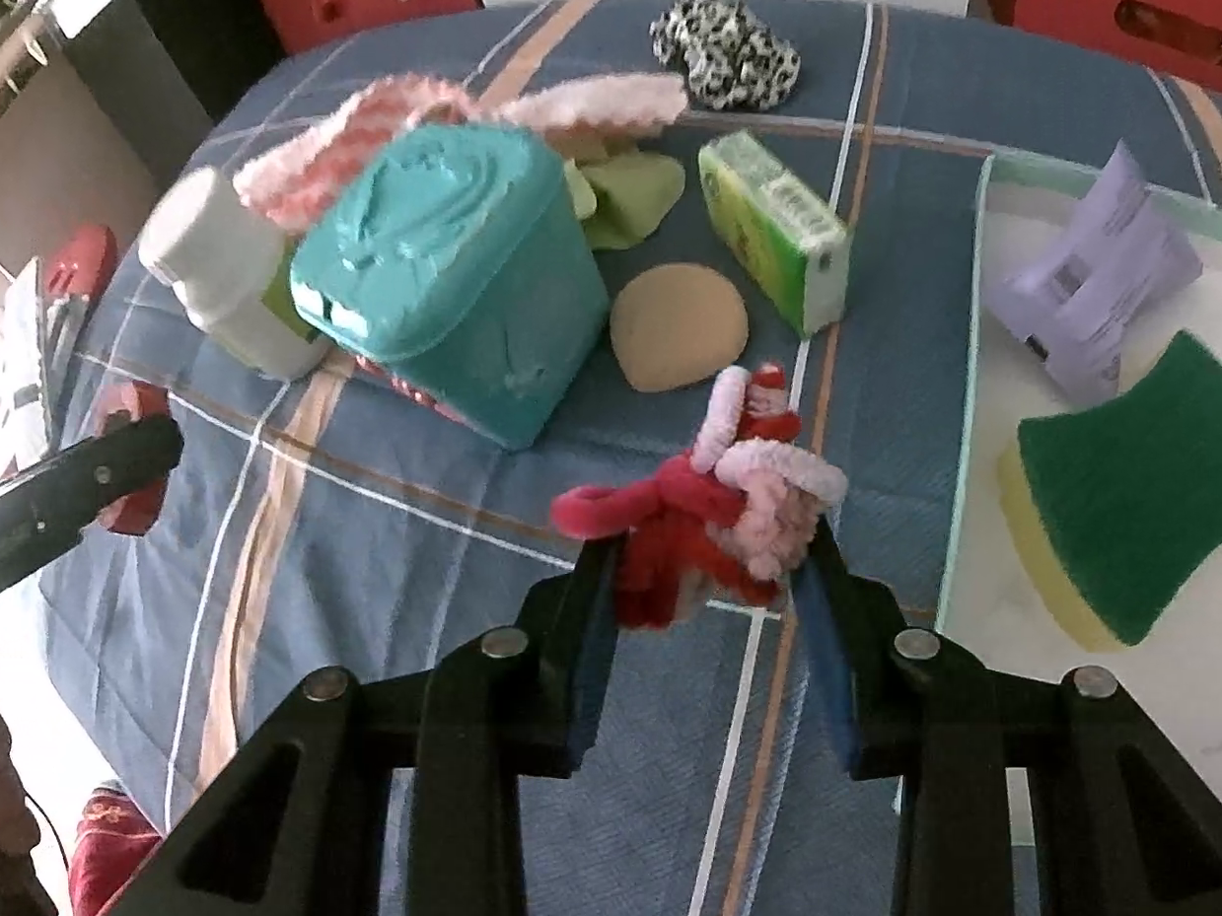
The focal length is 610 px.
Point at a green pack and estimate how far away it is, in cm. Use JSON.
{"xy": [771, 226], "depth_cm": 18.4}
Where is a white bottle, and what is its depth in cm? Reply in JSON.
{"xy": [218, 276], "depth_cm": 18.3}
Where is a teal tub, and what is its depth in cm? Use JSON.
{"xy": [456, 276], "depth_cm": 14.4}
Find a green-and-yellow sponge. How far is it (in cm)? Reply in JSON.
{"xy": [1145, 482], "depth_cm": 14.0}
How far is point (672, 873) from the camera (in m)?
0.133
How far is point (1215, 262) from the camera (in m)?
0.197
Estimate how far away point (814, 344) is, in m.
0.212
